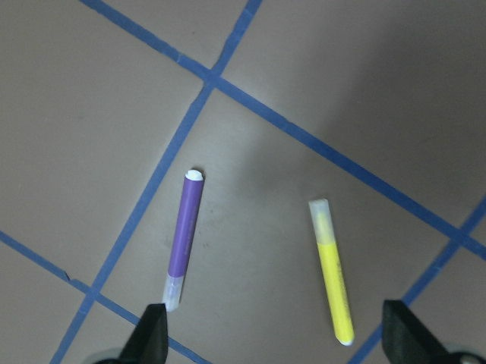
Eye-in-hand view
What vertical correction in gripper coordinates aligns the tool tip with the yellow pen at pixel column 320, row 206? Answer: 2.3 centimetres up.
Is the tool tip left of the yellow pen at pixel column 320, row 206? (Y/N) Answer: Y.
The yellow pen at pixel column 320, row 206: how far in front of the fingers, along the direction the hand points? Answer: 13.8 centimetres.
